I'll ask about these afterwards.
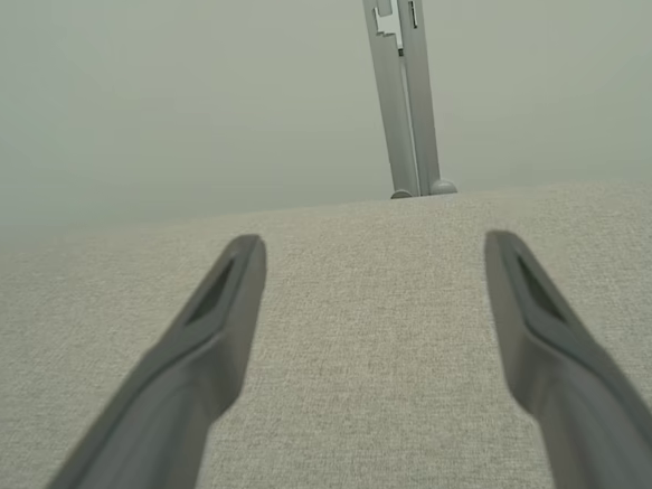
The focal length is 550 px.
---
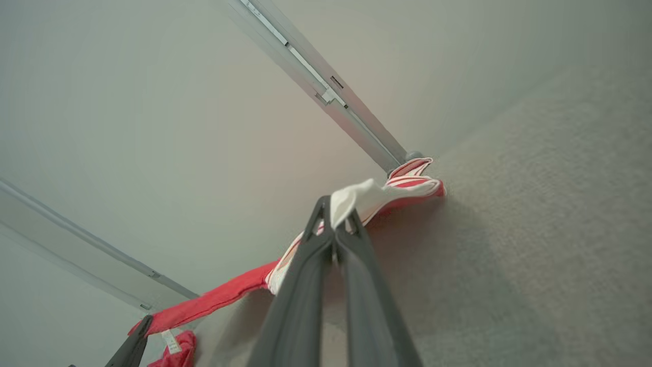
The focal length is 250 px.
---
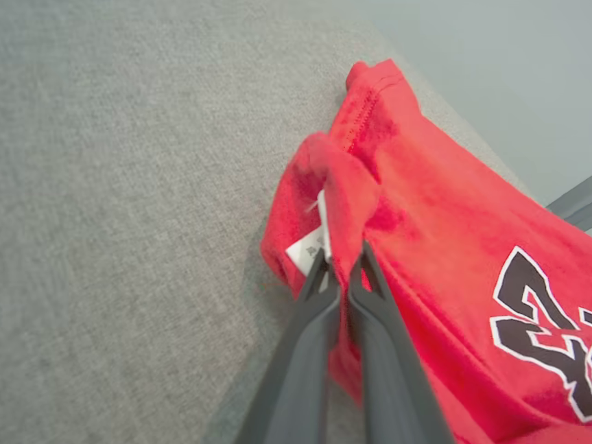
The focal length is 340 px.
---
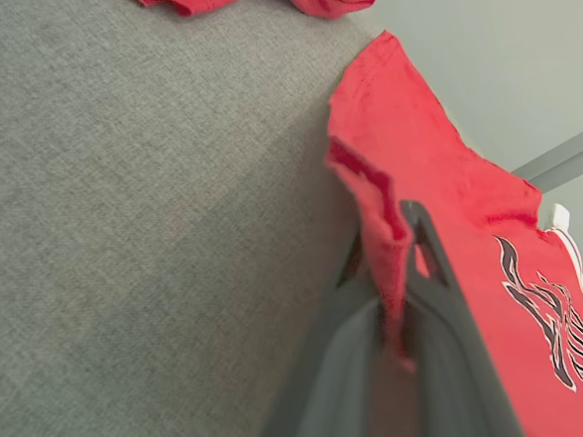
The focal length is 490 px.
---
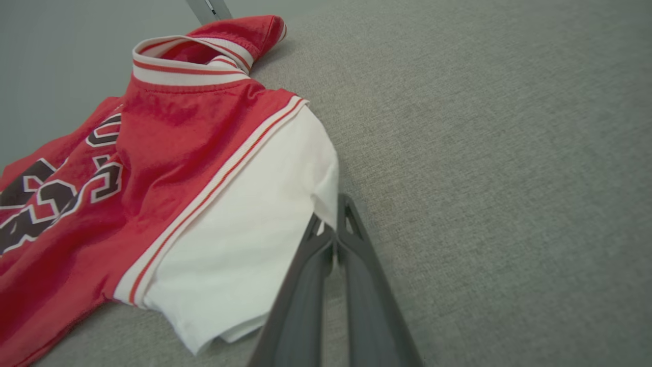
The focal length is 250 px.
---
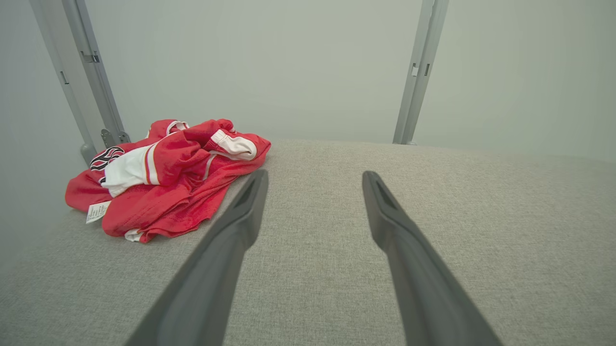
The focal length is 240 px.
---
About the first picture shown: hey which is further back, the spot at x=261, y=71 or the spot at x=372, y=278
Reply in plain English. The spot at x=261, y=71 is further.
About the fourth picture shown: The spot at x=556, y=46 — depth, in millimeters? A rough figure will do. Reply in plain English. It's 645 millimeters away.
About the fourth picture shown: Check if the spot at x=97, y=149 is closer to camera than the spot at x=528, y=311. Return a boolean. true
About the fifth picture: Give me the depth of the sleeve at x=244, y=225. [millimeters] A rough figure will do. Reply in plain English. It's 134 millimeters away.
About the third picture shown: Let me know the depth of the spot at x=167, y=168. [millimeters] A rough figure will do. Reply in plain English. Depth: 162 millimeters.
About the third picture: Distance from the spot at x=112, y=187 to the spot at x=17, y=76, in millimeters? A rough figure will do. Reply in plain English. My estimate is 79 millimeters.
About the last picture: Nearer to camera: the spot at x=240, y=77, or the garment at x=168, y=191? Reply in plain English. I'd say the garment at x=168, y=191.
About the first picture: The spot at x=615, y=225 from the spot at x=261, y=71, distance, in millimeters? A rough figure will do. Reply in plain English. approx 546 millimeters
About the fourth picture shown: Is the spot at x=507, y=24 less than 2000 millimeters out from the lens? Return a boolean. true
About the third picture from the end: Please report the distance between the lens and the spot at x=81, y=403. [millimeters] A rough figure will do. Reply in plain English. I'd estimate 141 millimeters.
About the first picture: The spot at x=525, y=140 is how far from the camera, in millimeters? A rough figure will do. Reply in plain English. That's 768 millimeters.
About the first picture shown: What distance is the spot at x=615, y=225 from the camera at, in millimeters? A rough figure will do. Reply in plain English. The depth is 391 millimeters.
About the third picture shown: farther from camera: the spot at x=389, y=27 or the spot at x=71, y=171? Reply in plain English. The spot at x=389, y=27 is the more distant one.
